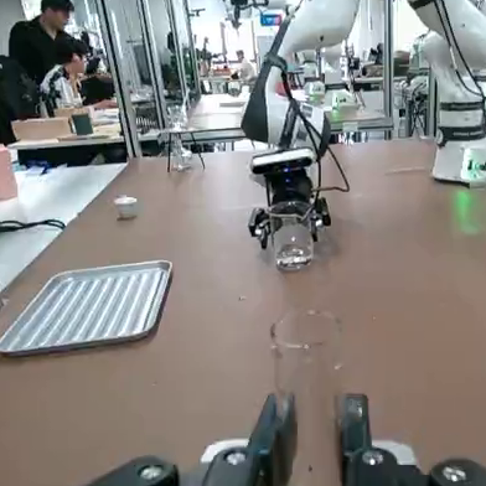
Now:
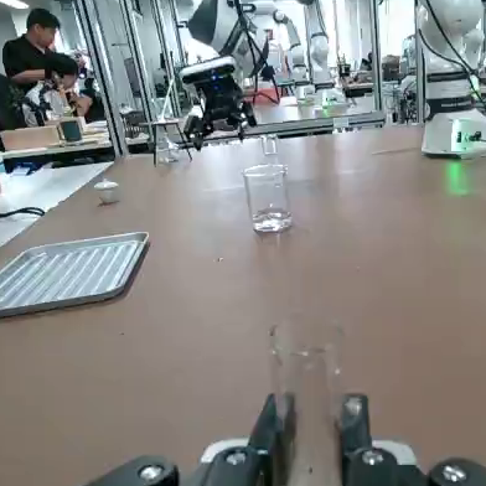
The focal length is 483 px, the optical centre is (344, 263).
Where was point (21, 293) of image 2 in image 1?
[55, 326]
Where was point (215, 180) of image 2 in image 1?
[230, 196]
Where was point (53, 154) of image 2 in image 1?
[65, 147]
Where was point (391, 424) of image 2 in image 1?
out of view
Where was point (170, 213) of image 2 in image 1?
[189, 236]
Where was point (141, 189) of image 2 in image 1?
[158, 202]
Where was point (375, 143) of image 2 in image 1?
[385, 160]
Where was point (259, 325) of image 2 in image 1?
hidden
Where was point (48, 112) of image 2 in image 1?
[58, 100]
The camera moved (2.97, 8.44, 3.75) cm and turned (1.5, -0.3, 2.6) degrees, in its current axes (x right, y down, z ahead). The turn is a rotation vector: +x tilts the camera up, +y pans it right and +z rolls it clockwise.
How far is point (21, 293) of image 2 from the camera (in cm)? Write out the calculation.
In image 1: (55, 326)
Lens distortion: small
With the camera's turn undone = (55, 326) rotated by (-1.5, 0.3, -2.6) degrees = (61, 352)
Parallax in y = 352 - 293 = 59 px
Pixels from centre = 352 - 263 = 89 px
Depth = (focal length * move down - pixels from centre * move ahead) / parallax = (483 * 8.44 - 89 * 3.75) / 59 = (4076.52 - 333.75) / 59 = 3742.77 / 59 = 63.4 cm
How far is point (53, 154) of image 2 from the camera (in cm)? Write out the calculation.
In image 1: (65, 147)
Lens distortion: small
With the camera's turn undone = (65, 147) rotated by (-1.5, 0.3, -2.6) degrees = (65, 173)
Parallax in y = 173 - 154 = 19 px
Pixels from centre = 173 - 263 = -90 px
Depth = (focal length * move down - pixels from centre * move ahead) / parallax = (483 * 8.44 - (-90) * 3.75) / 19 = (4076.52 - (-337.5)) / 19 = 4414.02 / 19 = 232.3 cm
